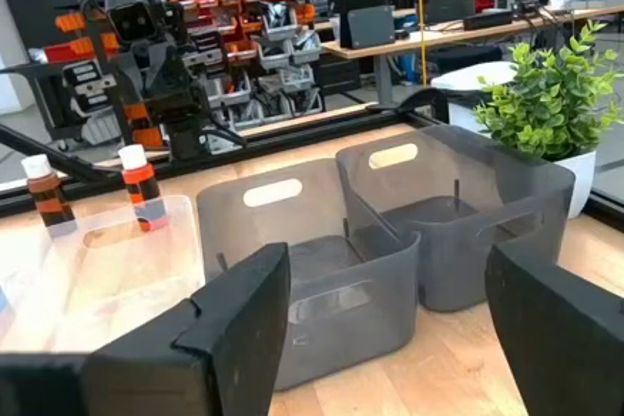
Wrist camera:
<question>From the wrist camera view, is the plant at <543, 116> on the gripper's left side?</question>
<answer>nope</answer>
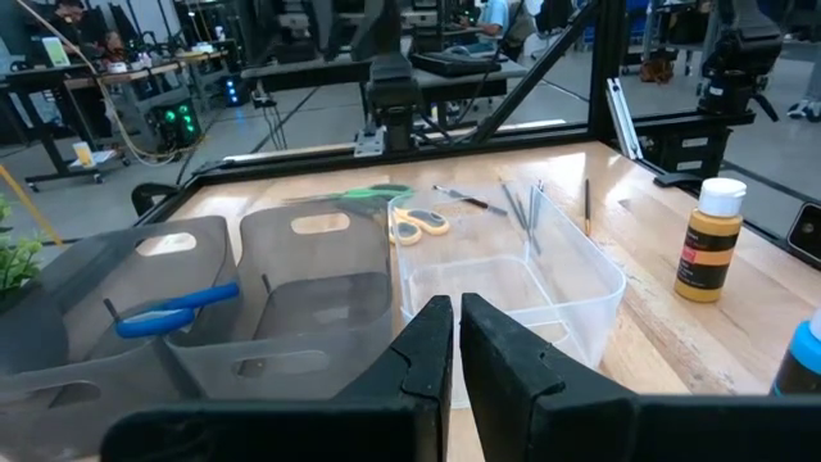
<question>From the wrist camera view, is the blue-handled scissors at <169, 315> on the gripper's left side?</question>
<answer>yep</answer>
